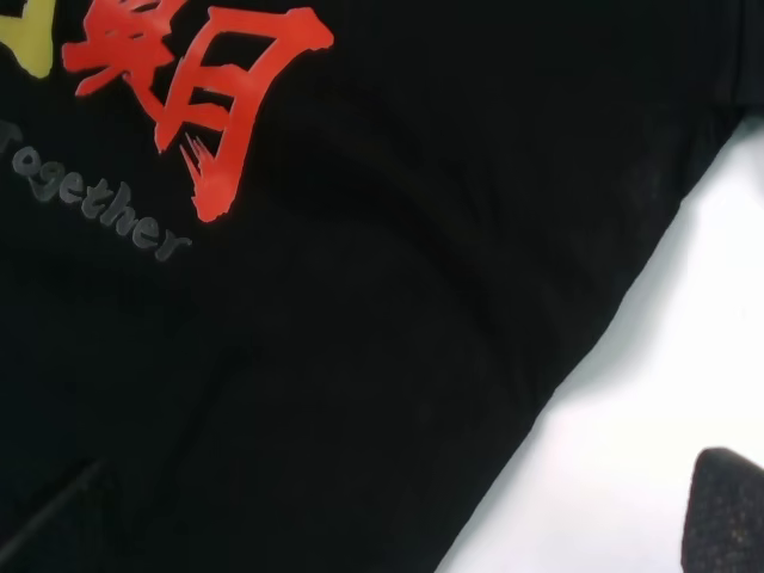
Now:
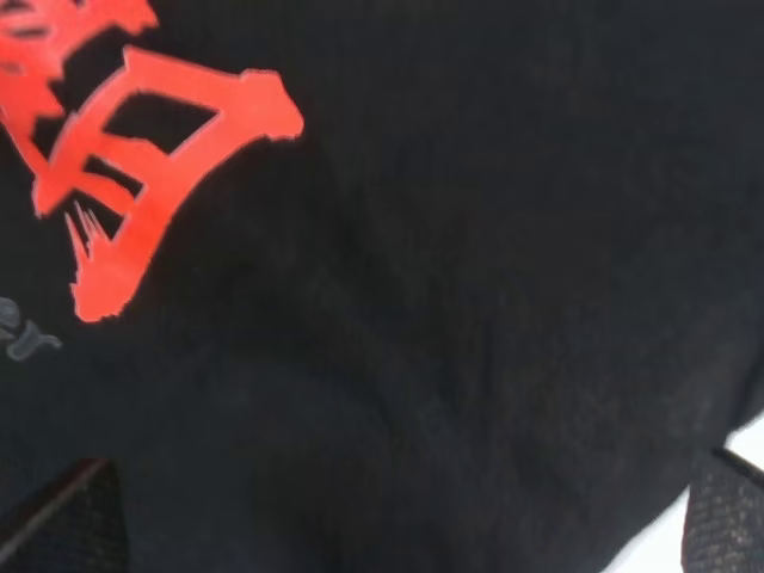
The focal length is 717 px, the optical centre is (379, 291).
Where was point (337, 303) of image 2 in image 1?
[383, 162]
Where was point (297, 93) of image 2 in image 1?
[327, 15]
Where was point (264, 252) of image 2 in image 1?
[324, 136]
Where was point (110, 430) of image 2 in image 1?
[236, 300]
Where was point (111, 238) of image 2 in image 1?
[214, 154]
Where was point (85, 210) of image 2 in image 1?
[193, 138]
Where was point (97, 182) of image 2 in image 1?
[200, 109]
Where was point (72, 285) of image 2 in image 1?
[192, 198]
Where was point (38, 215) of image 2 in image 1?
[160, 153]
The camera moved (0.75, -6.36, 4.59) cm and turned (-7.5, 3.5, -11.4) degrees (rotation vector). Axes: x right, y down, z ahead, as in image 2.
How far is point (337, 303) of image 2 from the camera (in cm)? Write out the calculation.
Same point in image 1: (383, 162)
Lens distortion: small
Without the rotation = (383, 162) rotated by (7.5, -3.5, 11.4) degrees = (375, 62)
Disparity in y = 62 - 303 = -241 px
Pixels from centre = 62 - 291 = -229 px
Depth = (focal length * move down - pixels from centre * move ahead) / disparity = (717 * (-6.36) - (-229) * 4.59) / (-241) = (-4560.12 - (-1051.11)) / (-241) = -3509.01 / (-241) = 14.6 cm
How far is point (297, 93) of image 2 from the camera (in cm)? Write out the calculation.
Same point in image 1: (327, 15)
Lens distortion: small
Without the rotation = (327, 15) rotated by (7.5, -3.5, 11.4) degrees = (348, -110)
Disparity in y = -110 - 93 = -203 px
Pixels from centre = -110 - 291 = -401 px
Depth = (focal length * move down - pixels from centre * move ahead) / disparity = (717 * (-6.36) - (-401) * 4.59) / (-203) = (-4560.12 - (-1840.59)) / (-203) = -2719.53 / (-203) = 13.4 cm
